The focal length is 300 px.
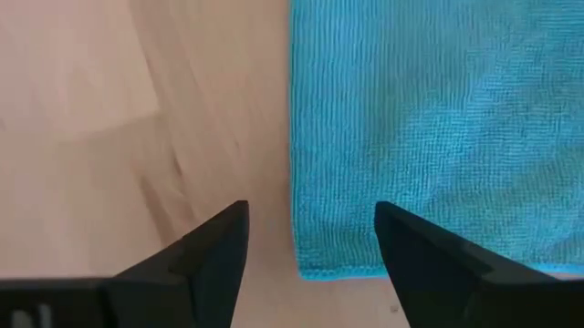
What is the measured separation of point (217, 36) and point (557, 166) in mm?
155

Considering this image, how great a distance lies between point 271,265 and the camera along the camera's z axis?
0.130 metres

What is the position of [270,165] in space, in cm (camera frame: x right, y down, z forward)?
(-0.9, 0.1, 13.0)

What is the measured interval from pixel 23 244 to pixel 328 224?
0.438ft

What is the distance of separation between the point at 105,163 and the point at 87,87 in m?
0.035

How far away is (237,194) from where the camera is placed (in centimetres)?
13.0

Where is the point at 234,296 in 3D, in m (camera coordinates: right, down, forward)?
(-0.016, 0.038, 0.084)

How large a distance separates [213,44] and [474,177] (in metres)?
0.126

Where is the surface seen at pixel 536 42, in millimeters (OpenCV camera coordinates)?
(103, -51, 124)

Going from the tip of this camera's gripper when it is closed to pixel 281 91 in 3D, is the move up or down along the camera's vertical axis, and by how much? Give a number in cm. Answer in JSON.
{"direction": "up", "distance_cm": 5.0}

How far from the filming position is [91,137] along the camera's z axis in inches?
5.11

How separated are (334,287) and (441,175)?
6.6 cm

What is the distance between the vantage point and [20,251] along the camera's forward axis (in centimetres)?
12.9

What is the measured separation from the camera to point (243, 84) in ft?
0.428

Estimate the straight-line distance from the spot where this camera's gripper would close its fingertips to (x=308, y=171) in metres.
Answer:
0.023

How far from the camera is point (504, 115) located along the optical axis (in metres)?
0.124

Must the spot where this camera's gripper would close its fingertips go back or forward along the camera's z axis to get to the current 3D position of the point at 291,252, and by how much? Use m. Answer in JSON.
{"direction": "forward", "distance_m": 0.021}

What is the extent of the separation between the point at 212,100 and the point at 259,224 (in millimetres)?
58

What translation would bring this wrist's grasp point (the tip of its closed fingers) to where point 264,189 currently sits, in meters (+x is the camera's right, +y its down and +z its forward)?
(-0.022, -0.007, 0.021)

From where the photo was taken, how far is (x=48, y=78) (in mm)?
130

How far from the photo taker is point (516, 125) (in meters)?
0.124

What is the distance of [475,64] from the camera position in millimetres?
124
